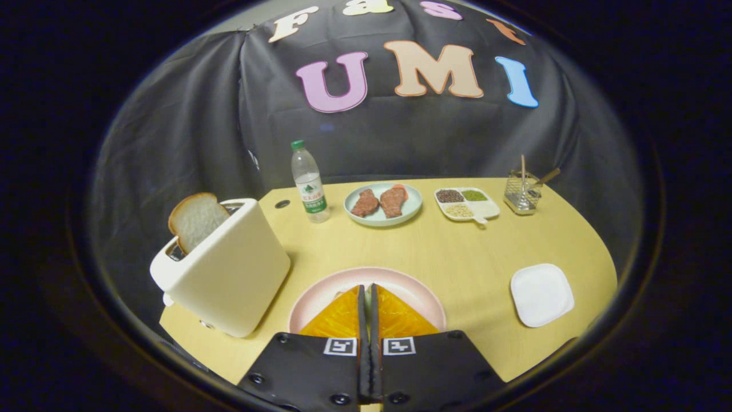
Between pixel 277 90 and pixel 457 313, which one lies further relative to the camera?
pixel 277 90

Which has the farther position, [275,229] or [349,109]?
[349,109]

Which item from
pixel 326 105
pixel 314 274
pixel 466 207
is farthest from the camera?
pixel 326 105

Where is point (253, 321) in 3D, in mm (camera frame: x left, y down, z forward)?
(187, 196, 202)

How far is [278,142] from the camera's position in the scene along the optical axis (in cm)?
73.0

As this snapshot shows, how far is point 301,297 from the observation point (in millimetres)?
239

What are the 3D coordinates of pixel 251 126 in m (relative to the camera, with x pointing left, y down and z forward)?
(0.569, -0.469, 0.662)

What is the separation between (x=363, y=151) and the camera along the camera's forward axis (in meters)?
0.757

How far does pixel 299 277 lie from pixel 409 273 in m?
0.204

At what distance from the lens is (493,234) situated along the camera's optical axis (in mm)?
354

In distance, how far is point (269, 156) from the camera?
751mm

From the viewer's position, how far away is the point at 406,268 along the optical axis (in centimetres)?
31.5

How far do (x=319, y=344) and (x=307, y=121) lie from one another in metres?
0.860

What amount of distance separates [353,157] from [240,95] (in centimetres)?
73.0

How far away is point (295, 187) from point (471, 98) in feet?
2.901

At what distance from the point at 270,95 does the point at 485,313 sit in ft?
3.580

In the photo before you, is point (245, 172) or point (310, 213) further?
point (245, 172)

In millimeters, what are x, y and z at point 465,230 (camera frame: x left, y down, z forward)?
(-212, 44, 382)

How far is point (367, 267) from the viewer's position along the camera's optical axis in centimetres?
29.3

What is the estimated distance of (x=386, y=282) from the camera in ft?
0.906

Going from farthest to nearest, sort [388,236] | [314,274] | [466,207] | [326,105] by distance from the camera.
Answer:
[326,105]
[466,207]
[388,236]
[314,274]

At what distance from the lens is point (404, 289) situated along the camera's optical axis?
25.9 centimetres

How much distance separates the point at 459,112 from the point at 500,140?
224 millimetres
